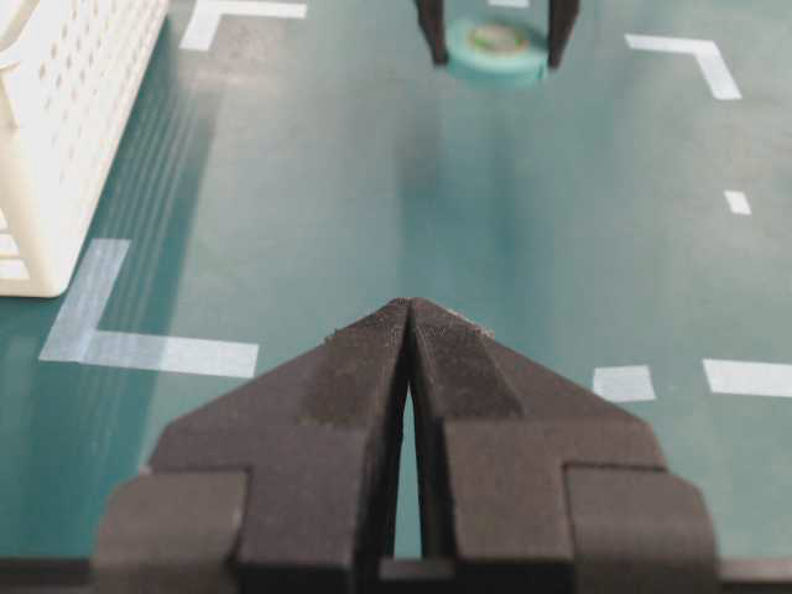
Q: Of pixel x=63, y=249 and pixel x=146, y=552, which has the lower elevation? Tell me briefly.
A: Of pixel x=63, y=249 and pixel x=146, y=552, pixel x=63, y=249 is lower.
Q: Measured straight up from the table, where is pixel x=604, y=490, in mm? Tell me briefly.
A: Relative to the table, the height of pixel x=604, y=490 is 207 millimeters.
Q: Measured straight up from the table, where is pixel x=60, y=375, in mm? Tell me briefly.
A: Relative to the table, the height of pixel x=60, y=375 is 0 millimeters.
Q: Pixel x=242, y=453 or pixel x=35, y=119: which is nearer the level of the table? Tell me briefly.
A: The one that's lower is pixel x=35, y=119.
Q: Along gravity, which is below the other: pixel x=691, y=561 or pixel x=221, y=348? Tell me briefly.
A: Of pixel x=691, y=561 and pixel x=221, y=348, pixel x=221, y=348 is lower.
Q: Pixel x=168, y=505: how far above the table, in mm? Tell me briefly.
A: Pixel x=168, y=505 is 205 millimeters above the table.
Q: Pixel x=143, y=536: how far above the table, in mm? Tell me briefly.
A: Measured up from the table, pixel x=143, y=536 is at 205 millimeters.
